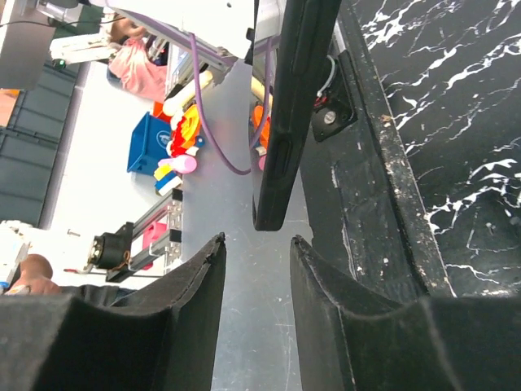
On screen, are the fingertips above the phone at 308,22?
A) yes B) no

B

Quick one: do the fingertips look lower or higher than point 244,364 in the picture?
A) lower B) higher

B

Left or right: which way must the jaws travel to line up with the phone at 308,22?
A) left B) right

B

